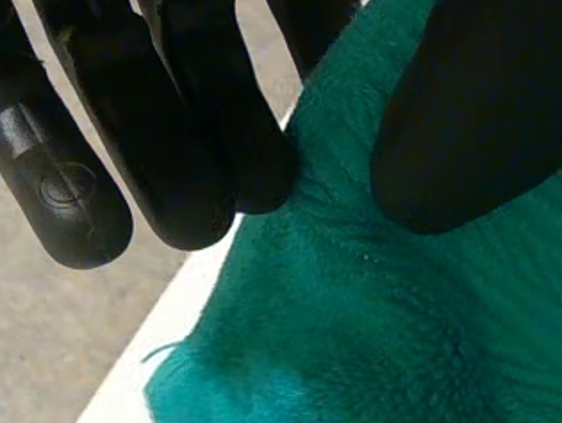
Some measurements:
The spot at pixel [120, 295] appears at a camera distance of 59cm.
From where the picture was taken, the spot at pixel [70, 331] is about 58cm away.
In the real scene, the spot at pixel [70, 331] and the spot at pixel [34, 343] are separated by 3cm, point to point.
The scene depth at the spot at pixel [190, 257] is 59cm.
distance from the spot at pixel [120, 295] to the spot at pixel [8, 254] is roughly 10cm
The distance between the lens and the spot at pixel [34, 343] is 57cm.
The distance from the camera to the spot at pixel [8, 254] is 56cm.
